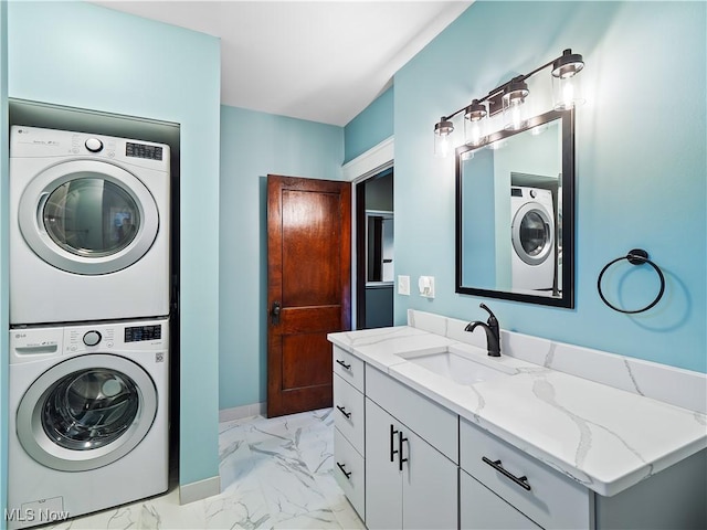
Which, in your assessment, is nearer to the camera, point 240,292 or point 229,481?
point 229,481

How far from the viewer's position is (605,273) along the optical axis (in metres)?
1.14

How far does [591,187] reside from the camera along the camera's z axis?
3.89ft

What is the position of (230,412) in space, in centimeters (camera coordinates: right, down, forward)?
(-101, 121, 280)

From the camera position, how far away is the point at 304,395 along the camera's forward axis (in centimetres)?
294

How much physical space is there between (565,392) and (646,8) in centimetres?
120

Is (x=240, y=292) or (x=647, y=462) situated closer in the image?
(x=647, y=462)

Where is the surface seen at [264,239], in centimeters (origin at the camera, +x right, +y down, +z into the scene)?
(-77, -22, 295)

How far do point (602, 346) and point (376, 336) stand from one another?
0.98 m

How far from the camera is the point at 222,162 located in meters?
2.79

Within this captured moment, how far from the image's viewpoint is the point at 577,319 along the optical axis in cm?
124

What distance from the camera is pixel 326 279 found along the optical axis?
3.02m

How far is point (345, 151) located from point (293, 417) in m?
2.43

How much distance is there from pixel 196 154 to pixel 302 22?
2.98ft

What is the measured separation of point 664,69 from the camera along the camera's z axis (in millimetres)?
1005

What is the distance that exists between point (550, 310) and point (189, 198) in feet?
5.94

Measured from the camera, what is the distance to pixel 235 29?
1.89m

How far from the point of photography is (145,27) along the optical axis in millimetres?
1785

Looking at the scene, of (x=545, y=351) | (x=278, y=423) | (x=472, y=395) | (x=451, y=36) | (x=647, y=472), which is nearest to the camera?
(x=647, y=472)

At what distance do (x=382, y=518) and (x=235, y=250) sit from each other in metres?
2.15

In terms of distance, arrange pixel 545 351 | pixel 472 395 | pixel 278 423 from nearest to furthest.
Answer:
pixel 472 395
pixel 545 351
pixel 278 423

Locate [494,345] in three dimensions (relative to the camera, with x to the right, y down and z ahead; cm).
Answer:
(59, 34, 144)

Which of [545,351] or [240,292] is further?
[240,292]
